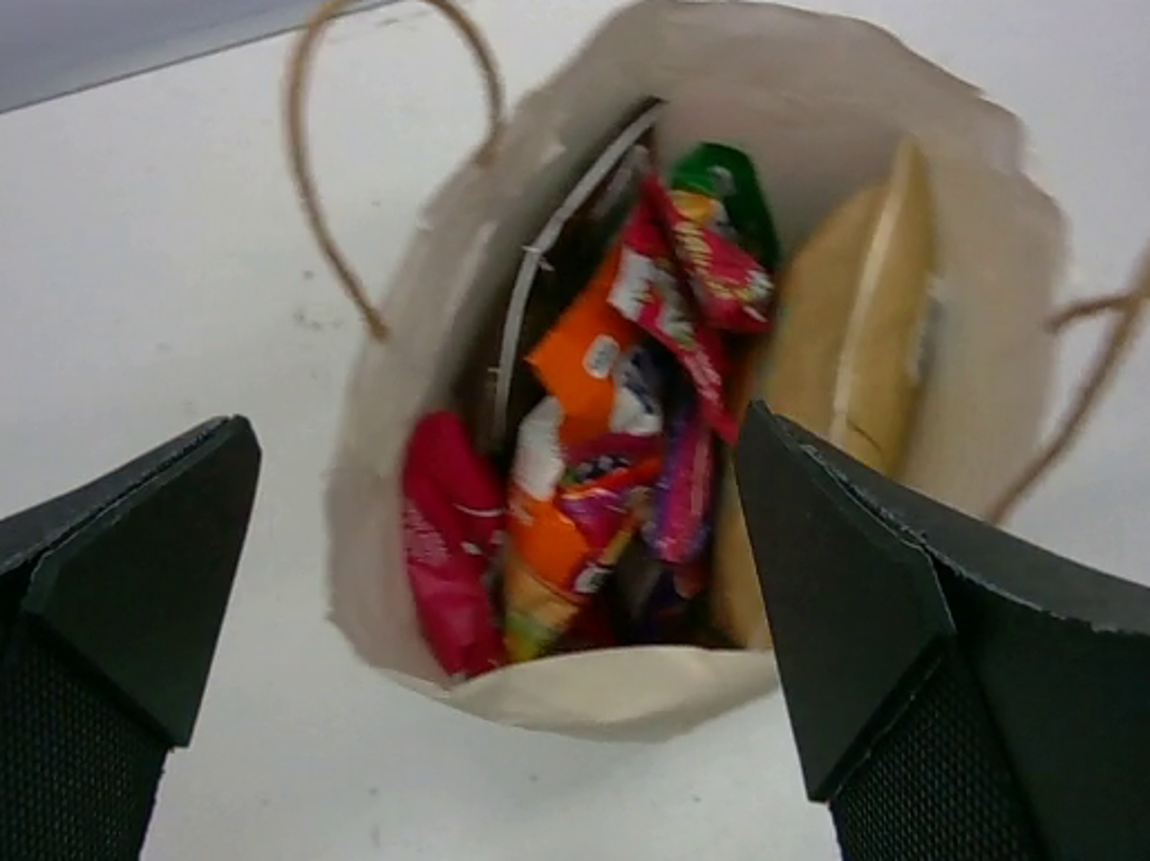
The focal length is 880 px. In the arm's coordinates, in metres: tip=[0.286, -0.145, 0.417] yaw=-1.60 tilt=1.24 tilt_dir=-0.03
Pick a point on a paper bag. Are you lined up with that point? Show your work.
Paper bag: at (819, 95)
Going straight down, the gripper lands at: (512, 600)
Error right in the picture ≈ 0.122 m
Error up in the picture ≈ 0.185 m
Picture right, in the arm's axes = (cos(yaw), sin(yaw)) = (cos(-1.60), sin(-1.60)) = (-0.029, -1.000)
Picture up, in the arm's axes = (-sin(yaw), cos(yaw)) = (1.000, -0.029)
Move = error right × picture right + error up × picture up = 0.122 × (-0.029, -1.000) + 0.185 × (1.000, -0.029) = (0.181, -0.127) m
Target = tip + move = (0.286, -0.145) + (0.181, -0.127) = (0.467, -0.272) m
Distance to move = √(0.181² + (-0.127)²) = 0.221 m
Lined up (within 0.02 m)? 0.221 ≥ 0.02, so no
